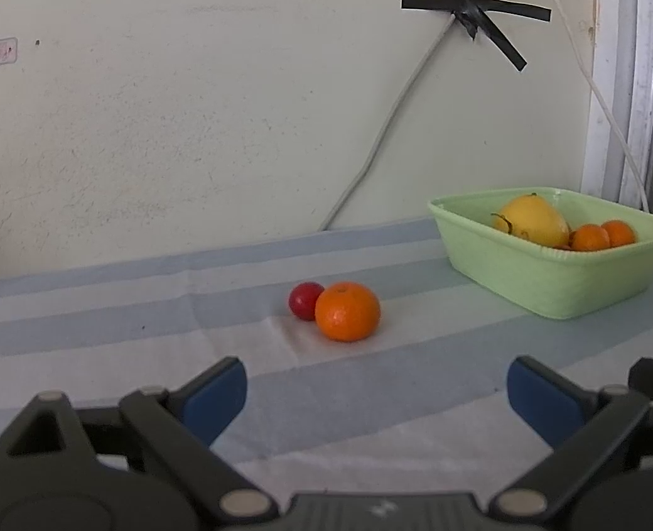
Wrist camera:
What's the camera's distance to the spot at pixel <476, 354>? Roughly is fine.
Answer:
about 255 mm
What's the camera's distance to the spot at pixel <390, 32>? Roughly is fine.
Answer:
about 455 mm
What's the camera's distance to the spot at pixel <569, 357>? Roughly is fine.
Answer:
about 243 mm
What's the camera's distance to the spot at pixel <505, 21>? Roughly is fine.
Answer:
about 494 mm
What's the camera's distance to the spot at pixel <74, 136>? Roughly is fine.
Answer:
about 381 mm
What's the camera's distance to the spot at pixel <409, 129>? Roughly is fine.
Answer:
about 505 mm
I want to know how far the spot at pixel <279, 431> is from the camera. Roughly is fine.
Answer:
about 203 mm
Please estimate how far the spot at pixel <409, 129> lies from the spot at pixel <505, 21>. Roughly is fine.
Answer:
about 196 mm
